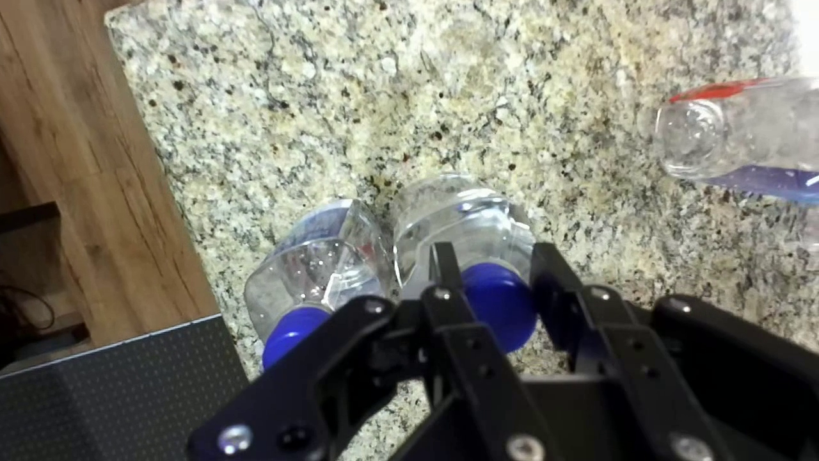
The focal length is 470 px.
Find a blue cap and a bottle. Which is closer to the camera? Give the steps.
Blue cap: at (496, 290), depth ~ 15.9 cm
Bottle: at (325, 267), depth ~ 22.7 cm
Compare the depths: 15.9 < 22.7
Closer to the camera: blue cap
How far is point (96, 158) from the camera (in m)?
1.140
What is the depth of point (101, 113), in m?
1.116
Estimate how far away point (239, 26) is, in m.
0.314
